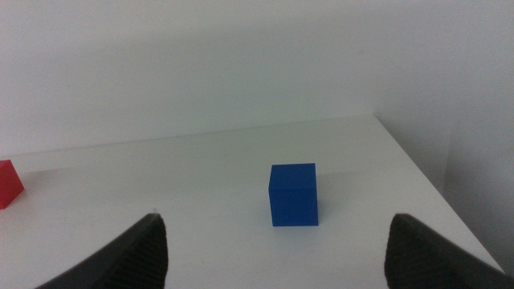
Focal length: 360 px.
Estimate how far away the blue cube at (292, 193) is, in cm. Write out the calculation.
Real size ~ 6.6 cm
Endpoints: (291, 164), (294, 225)
Size in the image = sqrt((294 - 291)**2 + (225 - 164)**2) = 61 px
Depth = focal length * real size / size in the image = 360 * 6.6 / 61 = 39.0 cm
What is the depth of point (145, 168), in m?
0.56
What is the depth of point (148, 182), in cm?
51.8
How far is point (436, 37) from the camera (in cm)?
58.0
